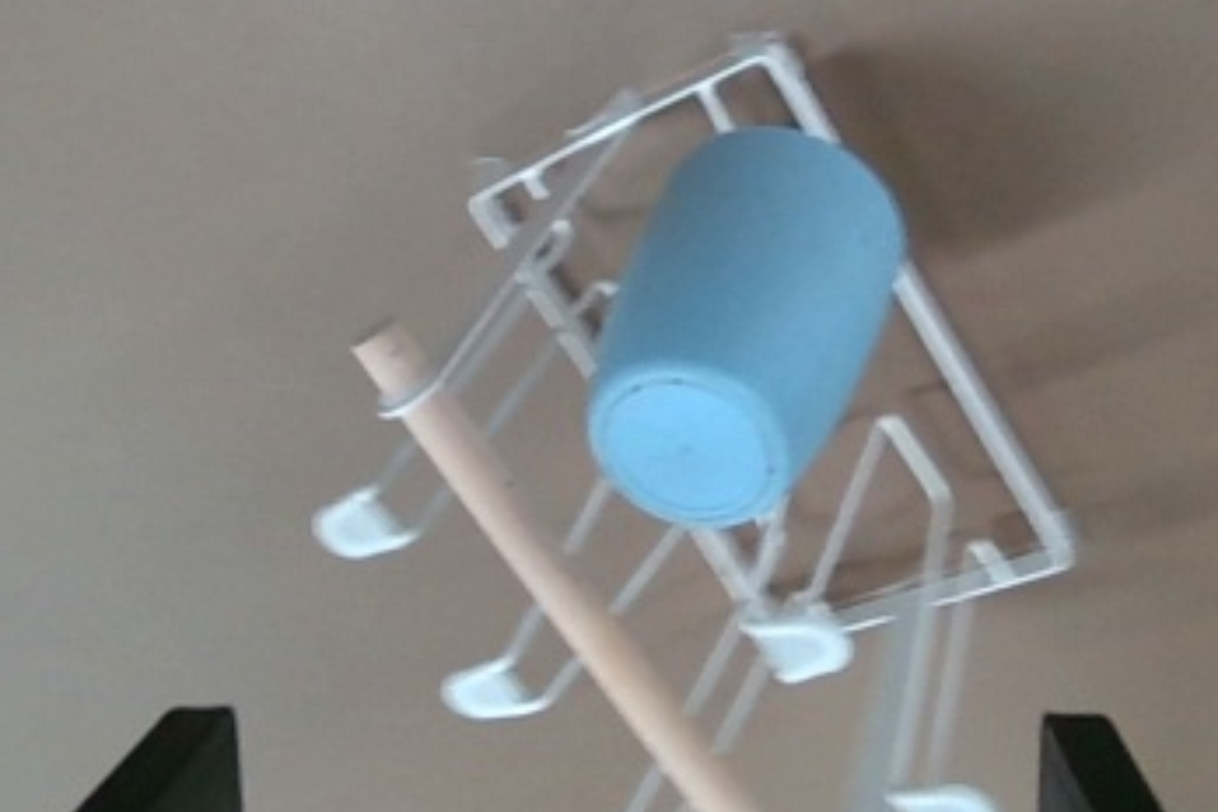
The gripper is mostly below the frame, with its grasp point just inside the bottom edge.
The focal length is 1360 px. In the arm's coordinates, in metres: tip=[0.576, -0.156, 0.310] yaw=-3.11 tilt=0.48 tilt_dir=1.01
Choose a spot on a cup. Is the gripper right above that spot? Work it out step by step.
Cup: at (743, 323)
Going straight down, the gripper lands at: (960, 30)
Error right in the image ~ -0.033 m
Error up in the image ~ -0.031 m
Image right, in the arm's axes = (cos(yaw), sin(yaw)) = (cos(-3.11), sin(-3.11)) = (-1.000, -0.032)
Image up, in the arm's axes = (-sin(yaw), cos(yaw)) = (0.032, -1.000)
Move = error right * image right + error up * image up = -0.033 * (-1.000, -0.032) + (-0.031) * (0.032, -1.000) = (0.032, 0.032) m
Target = tip + move = (0.576, -0.156) + (0.032, 0.032) = (0.608, -0.124) m
Distance to move = sqrt(0.032**2 + 0.032**2) = 0.045 m
Lined up (within 0.02 m)? 0.045 >= 0.02, so no
